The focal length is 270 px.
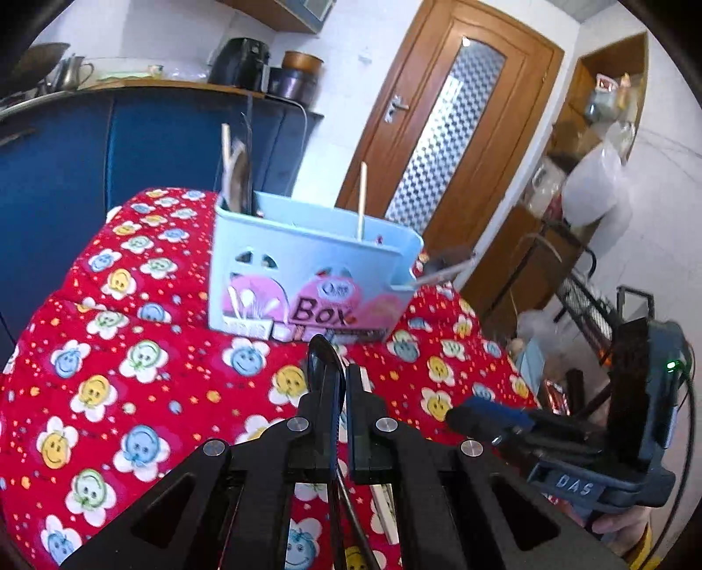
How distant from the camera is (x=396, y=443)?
0.069 meters

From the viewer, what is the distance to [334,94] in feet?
4.000

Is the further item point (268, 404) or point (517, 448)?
point (268, 404)

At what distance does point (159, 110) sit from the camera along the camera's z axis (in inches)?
17.06

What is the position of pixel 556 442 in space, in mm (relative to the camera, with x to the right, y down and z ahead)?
(113, 76, 96)

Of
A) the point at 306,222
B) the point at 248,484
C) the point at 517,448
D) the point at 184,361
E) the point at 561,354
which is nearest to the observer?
the point at 248,484

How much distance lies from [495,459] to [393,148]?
1.562 m

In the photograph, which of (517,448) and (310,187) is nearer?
(517,448)

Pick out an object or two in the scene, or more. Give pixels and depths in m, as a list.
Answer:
- black spoon (323, 359): 0.122 m
- blue box (306, 271): 0.200 m

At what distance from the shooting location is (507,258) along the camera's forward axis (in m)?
1.110

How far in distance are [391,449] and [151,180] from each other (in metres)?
0.825

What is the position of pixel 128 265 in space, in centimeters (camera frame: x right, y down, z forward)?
(-23.2, -3.8, 22.1)

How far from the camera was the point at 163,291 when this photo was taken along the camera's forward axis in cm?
23.1

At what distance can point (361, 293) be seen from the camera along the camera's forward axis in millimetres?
227

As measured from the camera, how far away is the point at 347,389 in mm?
102

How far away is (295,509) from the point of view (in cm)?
12.8

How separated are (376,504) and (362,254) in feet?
0.593

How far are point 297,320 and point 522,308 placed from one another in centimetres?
82.5
